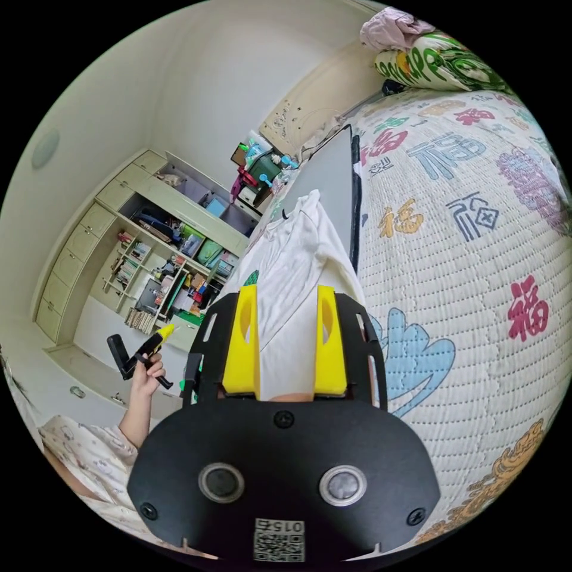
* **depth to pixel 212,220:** 3.39 meters
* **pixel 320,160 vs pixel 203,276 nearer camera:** pixel 320,160
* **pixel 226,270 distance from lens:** 3.65 meters
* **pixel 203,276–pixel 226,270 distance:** 0.54 meters
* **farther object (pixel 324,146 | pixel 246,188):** pixel 246,188
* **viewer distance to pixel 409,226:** 0.23 meters
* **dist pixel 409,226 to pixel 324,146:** 1.71 meters
